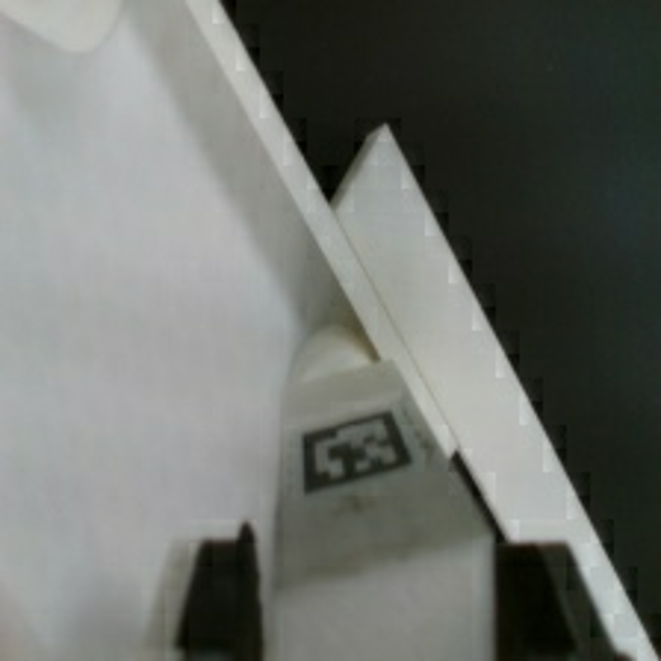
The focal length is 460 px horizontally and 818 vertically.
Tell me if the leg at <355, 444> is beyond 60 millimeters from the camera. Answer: yes
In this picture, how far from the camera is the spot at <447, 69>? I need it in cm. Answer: 16
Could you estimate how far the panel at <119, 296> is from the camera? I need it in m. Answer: 0.15
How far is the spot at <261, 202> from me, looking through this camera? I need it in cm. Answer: 15
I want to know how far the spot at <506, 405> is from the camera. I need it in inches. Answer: 6
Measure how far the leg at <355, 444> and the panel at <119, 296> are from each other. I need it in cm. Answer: 10
